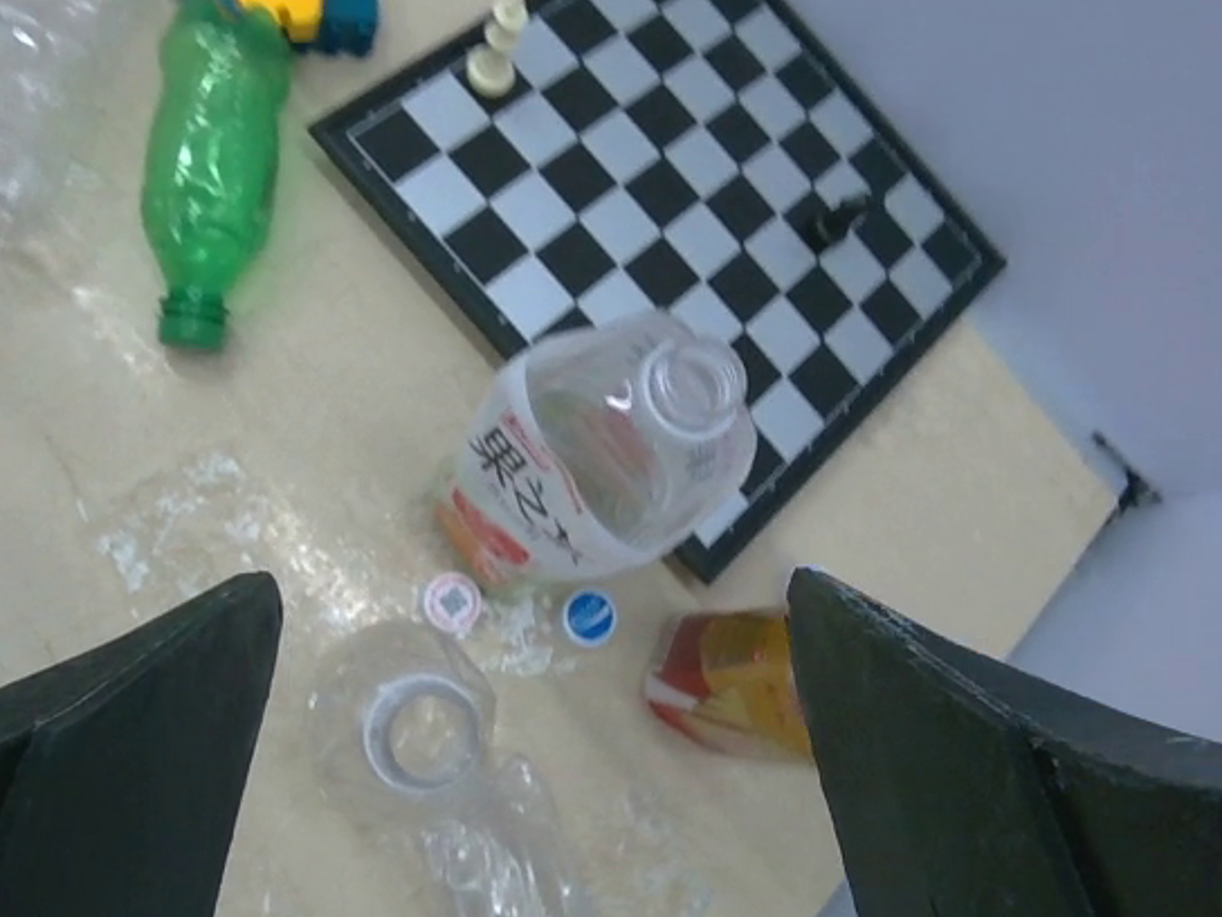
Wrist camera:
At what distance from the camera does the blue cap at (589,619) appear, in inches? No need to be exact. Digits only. 18
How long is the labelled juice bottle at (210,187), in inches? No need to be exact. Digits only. 6
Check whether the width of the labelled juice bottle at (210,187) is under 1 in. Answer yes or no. no
